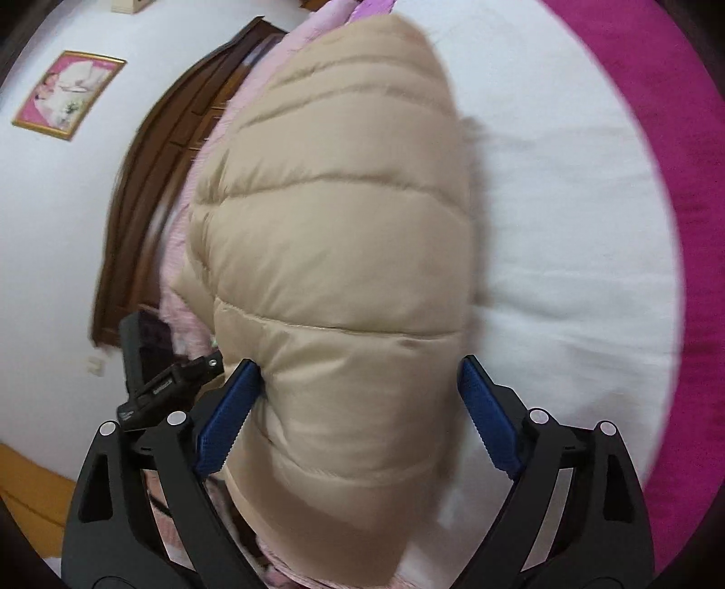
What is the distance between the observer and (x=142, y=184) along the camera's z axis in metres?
0.915

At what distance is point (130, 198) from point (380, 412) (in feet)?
4.586

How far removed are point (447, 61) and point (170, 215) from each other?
124.6 cm

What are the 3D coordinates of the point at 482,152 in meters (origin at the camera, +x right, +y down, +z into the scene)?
(0.077, -0.085, 0.144)

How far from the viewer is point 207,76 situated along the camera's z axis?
1017mm

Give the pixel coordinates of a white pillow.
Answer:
(566,227)

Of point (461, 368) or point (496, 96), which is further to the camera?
point (496, 96)

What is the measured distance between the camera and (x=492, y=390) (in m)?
0.083

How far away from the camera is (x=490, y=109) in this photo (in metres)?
0.143

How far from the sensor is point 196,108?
101.6 centimetres

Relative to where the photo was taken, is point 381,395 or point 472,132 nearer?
point 381,395

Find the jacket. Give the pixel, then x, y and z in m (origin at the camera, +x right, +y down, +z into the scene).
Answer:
(335, 254), at (-0.007, -0.011, 0.086)

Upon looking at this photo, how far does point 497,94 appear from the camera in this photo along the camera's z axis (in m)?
0.141

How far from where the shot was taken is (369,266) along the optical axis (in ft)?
0.280

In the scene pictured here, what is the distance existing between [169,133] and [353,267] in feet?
4.888

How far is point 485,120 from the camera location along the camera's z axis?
14.6 cm

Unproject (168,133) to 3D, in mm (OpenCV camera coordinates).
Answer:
(-942, -770, 958)

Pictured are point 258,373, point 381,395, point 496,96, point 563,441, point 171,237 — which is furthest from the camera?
point 171,237

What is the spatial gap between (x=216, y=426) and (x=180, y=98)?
164.5cm

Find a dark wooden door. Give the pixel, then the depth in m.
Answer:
[149, 204], 0.944 m
